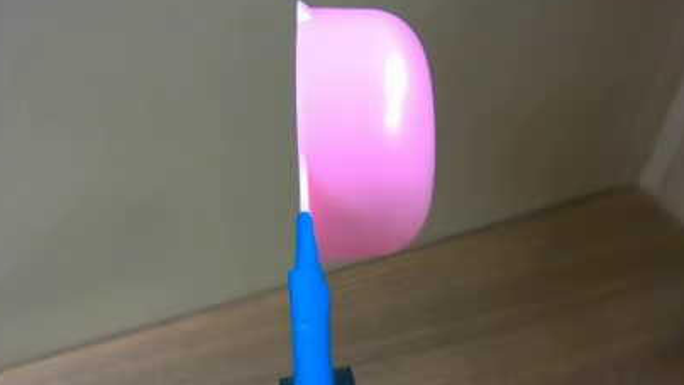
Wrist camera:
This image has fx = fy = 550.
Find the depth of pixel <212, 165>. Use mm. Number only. 496
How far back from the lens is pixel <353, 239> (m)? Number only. 0.145
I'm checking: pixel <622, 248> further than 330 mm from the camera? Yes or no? yes
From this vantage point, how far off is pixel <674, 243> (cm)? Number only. 62.8
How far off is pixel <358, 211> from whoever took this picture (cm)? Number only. 14.0
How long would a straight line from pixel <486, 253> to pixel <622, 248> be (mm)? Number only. 151
